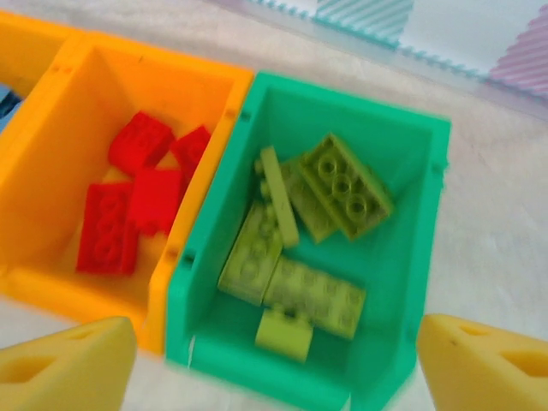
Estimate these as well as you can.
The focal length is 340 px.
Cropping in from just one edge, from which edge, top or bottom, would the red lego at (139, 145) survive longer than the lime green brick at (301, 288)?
Bottom
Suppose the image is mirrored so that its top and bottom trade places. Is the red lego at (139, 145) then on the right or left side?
Left
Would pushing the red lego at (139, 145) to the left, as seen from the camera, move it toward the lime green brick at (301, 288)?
No
